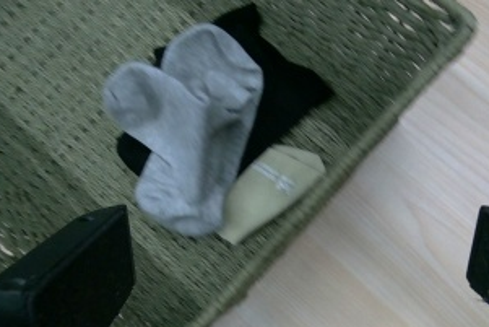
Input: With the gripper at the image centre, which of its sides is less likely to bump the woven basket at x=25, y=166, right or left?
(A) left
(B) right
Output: B
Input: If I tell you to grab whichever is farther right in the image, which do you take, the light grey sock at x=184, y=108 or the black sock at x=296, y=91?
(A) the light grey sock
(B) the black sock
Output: B
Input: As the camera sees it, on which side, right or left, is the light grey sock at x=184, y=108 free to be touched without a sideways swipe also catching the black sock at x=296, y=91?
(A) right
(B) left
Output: B
